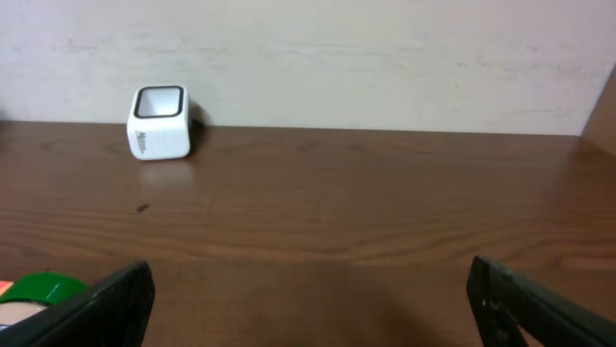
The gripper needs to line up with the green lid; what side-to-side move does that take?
6.9in left.
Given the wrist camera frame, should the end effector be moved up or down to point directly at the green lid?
Down.
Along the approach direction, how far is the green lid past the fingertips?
3.3in.
